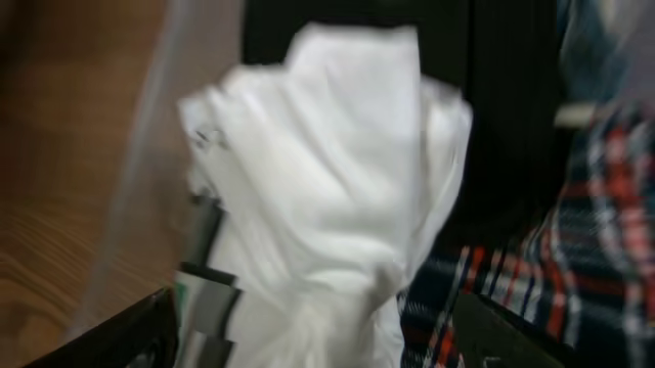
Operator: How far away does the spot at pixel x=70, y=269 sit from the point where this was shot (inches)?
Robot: 15.5 in
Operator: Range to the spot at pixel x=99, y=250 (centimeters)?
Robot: 38.2 cm
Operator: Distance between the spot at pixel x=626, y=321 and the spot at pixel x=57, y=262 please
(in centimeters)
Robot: 52.5 cm
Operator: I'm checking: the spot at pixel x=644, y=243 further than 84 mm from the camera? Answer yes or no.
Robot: Yes
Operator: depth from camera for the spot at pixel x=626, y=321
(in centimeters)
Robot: 11.8 cm
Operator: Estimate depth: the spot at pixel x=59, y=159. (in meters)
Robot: 0.450 m
